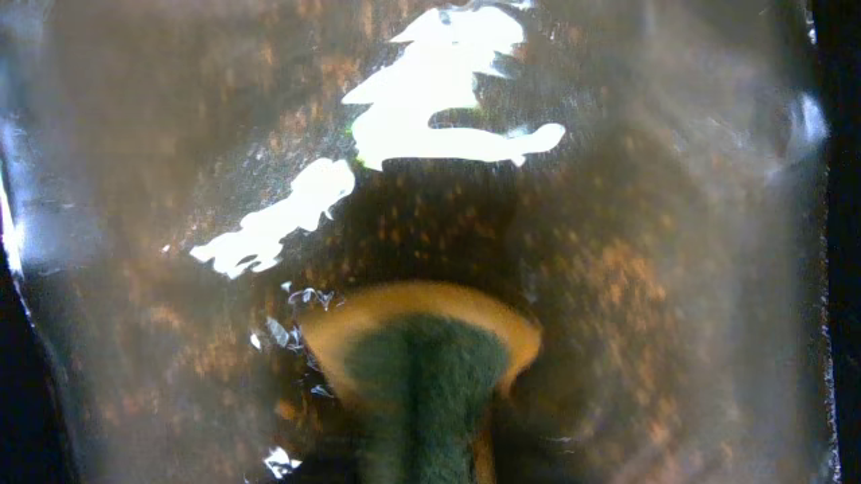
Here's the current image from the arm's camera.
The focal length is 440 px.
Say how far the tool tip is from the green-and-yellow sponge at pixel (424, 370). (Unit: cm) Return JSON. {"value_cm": 2.2}
